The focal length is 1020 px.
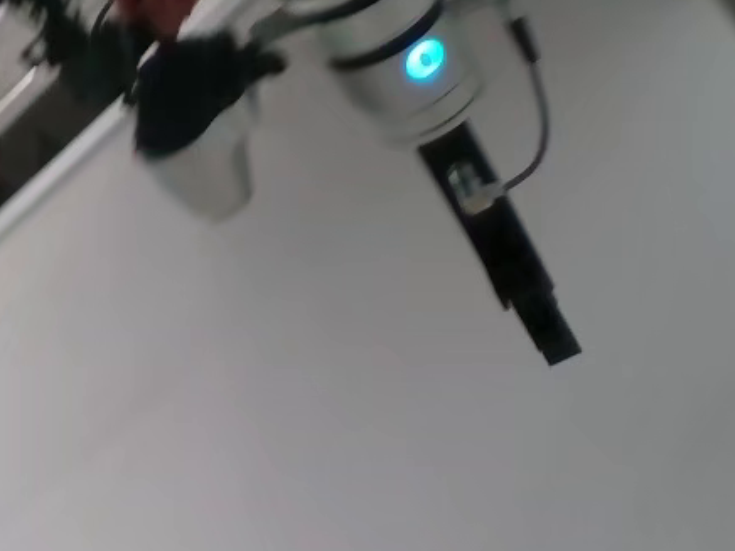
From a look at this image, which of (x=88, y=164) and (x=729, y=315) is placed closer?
(x=729, y=315)

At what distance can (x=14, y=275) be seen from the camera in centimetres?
101.7

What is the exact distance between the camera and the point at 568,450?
2.103 ft

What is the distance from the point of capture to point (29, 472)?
908mm

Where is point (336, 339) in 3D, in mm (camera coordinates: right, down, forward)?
(-23, 48, 776)

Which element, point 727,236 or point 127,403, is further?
point 127,403

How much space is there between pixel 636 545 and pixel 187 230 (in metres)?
0.482

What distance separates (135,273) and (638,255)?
46.5 centimetres

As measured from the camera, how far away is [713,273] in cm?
62.6

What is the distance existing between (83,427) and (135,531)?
11.8cm

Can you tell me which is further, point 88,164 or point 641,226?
point 88,164

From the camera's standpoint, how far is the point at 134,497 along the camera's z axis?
83.2 cm

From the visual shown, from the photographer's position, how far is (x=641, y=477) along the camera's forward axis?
609mm

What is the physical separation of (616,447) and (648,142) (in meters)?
0.205

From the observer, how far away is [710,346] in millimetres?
612

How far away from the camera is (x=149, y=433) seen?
2.777 ft

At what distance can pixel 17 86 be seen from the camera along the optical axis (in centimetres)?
125.8

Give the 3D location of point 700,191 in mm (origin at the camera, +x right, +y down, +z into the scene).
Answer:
(212, -54, 650)

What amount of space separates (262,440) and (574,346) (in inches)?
10.25

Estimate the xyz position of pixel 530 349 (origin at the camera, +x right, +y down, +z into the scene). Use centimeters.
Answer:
(10.8, 4.9, 68.0)

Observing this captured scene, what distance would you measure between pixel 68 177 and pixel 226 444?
1.221 feet
